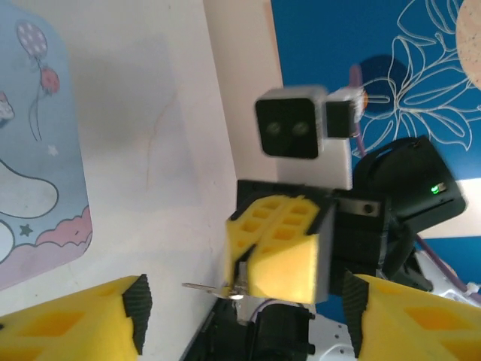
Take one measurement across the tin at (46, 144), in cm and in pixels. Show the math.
Actual span: about 12.8 cm
Edge pixels: (46, 22), (46, 271)
Span in the image = 271 - 22 = 249 px
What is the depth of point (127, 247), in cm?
30.3
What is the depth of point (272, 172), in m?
0.689
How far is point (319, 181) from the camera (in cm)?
20.5
